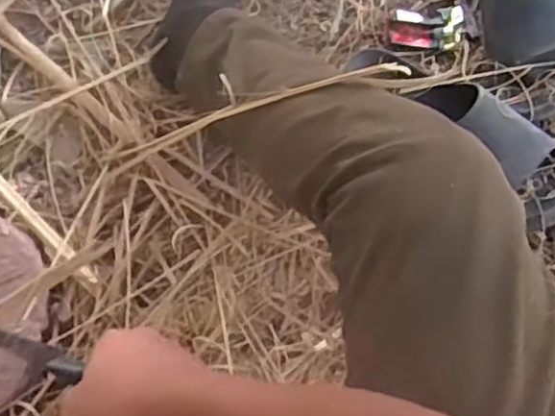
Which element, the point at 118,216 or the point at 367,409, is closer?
the point at 367,409

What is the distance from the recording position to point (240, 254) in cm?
80.3

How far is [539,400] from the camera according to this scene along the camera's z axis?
17.15 inches

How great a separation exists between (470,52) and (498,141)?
156 millimetres

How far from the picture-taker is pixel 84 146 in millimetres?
884

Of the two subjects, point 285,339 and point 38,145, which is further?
point 38,145

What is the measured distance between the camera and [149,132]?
0.86 meters

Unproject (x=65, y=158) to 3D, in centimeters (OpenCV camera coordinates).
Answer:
(-24.2, -5.9, 88.1)

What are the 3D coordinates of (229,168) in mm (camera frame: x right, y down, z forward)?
(-53, -45, 846)

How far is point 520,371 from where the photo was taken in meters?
0.44

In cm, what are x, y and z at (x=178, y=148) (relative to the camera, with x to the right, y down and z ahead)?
(-11.3, -6.9, 86.3)

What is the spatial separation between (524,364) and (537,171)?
14.02 inches

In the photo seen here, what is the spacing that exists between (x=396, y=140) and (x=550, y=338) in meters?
0.18

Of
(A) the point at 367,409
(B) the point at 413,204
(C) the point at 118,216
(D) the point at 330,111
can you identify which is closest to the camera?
(A) the point at 367,409

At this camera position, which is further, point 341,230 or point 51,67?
point 51,67

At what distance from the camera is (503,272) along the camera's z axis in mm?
467

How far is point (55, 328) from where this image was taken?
779mm

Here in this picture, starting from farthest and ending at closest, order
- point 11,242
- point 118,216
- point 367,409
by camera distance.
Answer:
1. point 118,216
2. point 11,242
3. point 367,409

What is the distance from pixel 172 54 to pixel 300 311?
31.9cm

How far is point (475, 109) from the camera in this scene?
720mm

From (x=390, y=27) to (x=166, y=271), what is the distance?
1.235 ft

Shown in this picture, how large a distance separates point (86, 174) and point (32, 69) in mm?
153

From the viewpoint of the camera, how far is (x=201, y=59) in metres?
0.79
